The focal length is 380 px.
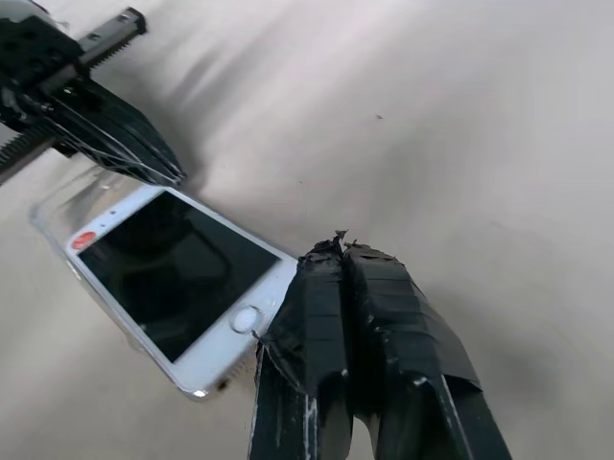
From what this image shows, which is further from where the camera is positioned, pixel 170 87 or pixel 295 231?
pixel 170 87

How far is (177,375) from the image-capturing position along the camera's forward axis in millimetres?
120

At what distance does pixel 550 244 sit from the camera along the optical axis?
0.386ft

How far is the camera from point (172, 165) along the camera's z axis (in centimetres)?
18.1

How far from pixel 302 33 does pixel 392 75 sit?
65 millimetres

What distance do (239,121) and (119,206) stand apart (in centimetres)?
7.1

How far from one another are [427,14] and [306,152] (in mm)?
92

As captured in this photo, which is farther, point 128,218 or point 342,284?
point 128,218

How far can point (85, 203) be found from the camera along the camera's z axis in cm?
20.1

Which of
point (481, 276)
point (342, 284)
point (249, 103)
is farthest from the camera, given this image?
point (249, 103)

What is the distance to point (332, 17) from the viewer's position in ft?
0.665

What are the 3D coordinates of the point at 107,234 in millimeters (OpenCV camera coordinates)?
(-88, 2, 170)

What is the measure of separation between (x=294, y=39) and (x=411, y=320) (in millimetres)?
187

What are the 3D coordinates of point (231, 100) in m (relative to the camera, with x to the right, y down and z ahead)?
(-0.037, -0.068, 0.199)

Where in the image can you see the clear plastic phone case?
(64, 205)

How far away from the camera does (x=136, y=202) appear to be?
17.7 centimetres

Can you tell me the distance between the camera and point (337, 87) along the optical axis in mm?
179

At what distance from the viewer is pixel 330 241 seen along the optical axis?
0.319 feet
